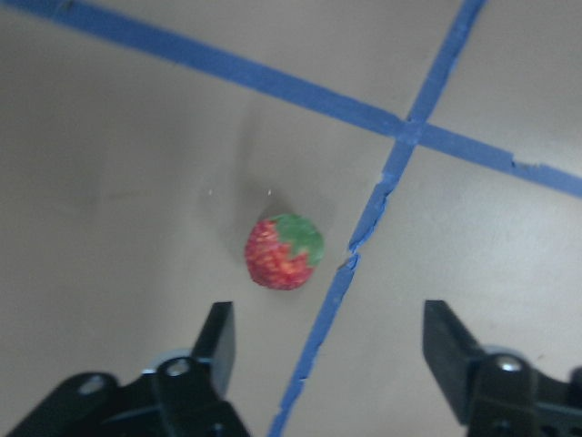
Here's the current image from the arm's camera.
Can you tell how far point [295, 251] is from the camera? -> 7 in
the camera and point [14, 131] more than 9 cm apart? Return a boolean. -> true
